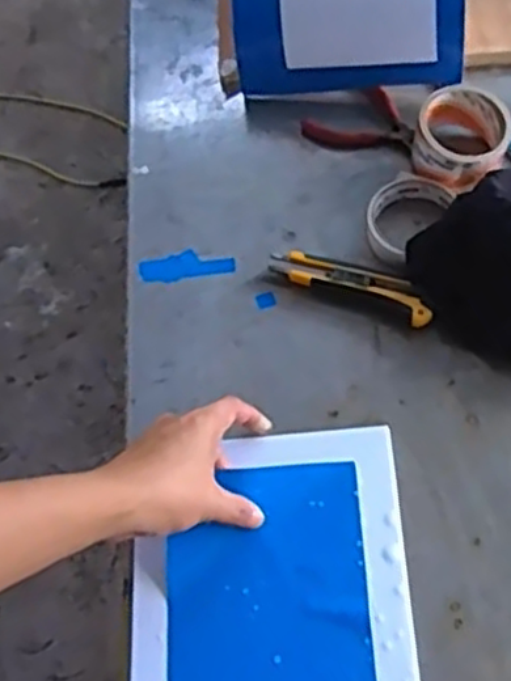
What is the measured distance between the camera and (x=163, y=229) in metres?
0.82

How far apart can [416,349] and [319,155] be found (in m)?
0.23

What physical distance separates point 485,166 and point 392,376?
211 millimetres

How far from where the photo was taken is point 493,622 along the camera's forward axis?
0.62 meters

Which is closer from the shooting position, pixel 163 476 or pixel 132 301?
pixel 163 476

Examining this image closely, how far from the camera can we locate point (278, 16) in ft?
2.86

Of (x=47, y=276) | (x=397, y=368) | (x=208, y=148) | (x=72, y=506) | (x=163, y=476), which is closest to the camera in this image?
(x=72, y=506)

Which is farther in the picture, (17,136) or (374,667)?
(17,136)

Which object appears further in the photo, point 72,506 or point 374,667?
point 374,667

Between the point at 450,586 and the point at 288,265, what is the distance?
307mm

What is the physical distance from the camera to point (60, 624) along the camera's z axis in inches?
54.92

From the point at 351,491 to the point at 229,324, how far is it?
0.19m

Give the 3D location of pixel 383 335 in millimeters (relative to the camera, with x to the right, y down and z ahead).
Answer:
(111, -4, 745)

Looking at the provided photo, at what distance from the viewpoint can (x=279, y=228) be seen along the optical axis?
2.622ft

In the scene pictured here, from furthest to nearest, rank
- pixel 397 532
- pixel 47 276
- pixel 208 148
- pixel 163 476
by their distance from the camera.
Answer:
pixel 47 276, pixel 208 148, pixel 397 532, pixel 163 476

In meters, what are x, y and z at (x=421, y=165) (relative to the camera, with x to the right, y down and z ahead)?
(0.157, -0.164, 0.806)

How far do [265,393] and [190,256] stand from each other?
0.511ft

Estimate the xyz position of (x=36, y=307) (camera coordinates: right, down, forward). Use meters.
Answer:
(-0.400, -0.062, 1.688)

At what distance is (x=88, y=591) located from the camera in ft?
4.61

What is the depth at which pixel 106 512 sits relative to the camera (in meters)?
0.54

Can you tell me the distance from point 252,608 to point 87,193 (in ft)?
4.28

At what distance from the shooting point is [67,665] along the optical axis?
1372 millimetres

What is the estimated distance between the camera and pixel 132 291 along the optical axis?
31.40 inches
